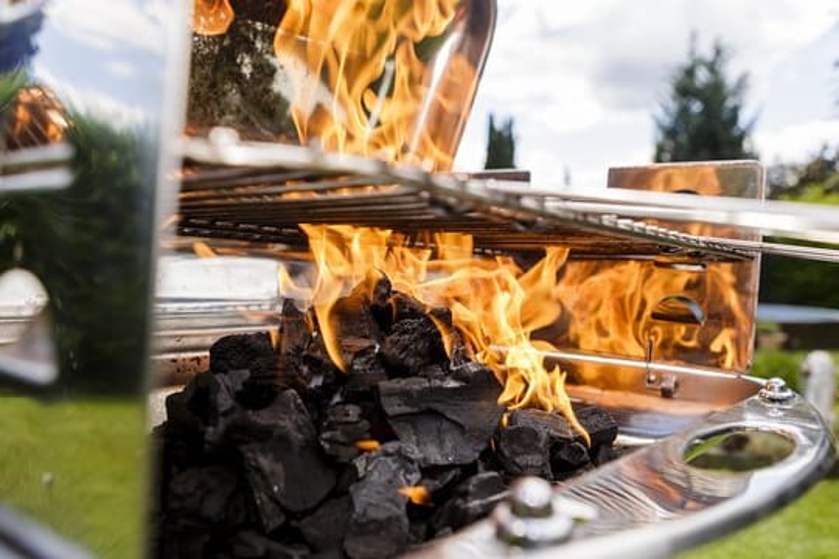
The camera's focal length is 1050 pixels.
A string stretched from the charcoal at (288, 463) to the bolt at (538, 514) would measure 18.3 cm.
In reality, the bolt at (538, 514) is 2.6 cm wide.
